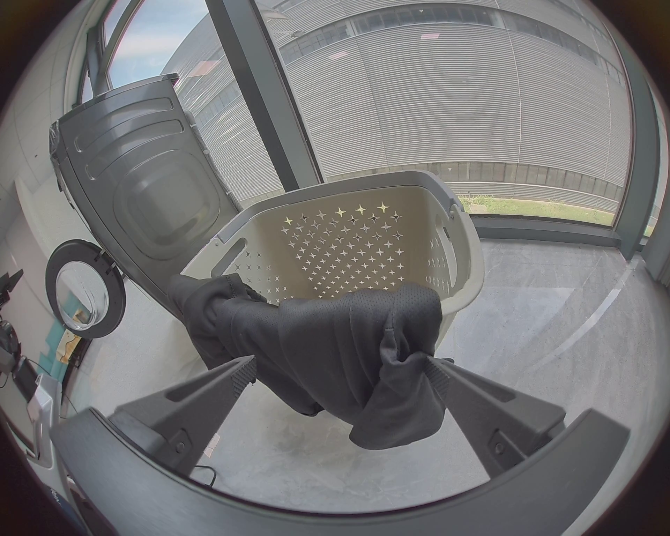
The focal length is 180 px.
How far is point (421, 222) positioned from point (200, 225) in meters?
0.580

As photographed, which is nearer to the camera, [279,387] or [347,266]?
[279,387]

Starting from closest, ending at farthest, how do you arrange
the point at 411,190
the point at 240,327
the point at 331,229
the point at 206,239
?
the point at 240,327 → the point at 411,190 → the point at 331,229 → the point at 206,239

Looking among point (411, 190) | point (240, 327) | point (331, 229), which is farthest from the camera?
point (331, 229)

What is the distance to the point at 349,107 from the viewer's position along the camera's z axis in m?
0.462

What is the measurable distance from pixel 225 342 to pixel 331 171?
0.674 meters

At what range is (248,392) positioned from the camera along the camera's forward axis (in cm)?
40.0

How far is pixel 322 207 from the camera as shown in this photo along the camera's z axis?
0.349 metres

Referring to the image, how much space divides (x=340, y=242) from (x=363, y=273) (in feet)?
0.315

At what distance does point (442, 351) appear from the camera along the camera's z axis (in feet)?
1.159

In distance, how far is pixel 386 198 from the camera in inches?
11.78

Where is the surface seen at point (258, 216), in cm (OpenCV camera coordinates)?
(-17.3, -11.4, 38.0)

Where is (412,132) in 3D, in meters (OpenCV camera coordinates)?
(0.241, -0.423, 0.463)

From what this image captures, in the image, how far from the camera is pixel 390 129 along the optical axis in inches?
18.88

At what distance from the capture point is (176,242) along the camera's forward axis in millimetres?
392

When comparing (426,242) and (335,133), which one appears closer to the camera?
(426,242)

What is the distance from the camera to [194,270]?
0.262 metres

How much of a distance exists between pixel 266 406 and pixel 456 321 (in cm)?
51.5

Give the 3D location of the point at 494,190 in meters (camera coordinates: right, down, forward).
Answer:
(0.555, -0.269, 0.474)

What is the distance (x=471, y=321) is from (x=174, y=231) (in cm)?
80.8

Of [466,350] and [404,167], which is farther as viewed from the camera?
[404,167]

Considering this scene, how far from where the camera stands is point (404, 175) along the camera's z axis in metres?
0.265

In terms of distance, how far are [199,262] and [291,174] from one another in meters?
0.442
